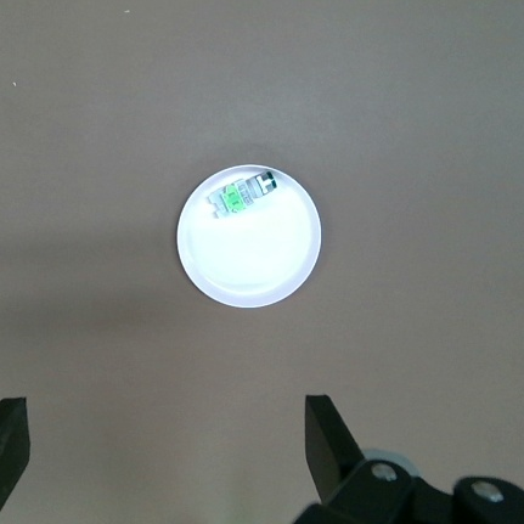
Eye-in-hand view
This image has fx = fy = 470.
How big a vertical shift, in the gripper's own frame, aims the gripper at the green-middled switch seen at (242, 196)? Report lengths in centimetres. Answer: 5.7 up
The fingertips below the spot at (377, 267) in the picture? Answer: yes
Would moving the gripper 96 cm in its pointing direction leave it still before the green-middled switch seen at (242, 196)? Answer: no
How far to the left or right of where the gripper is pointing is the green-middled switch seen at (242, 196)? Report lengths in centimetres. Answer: 7.1 to the right
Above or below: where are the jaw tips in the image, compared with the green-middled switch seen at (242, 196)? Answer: below
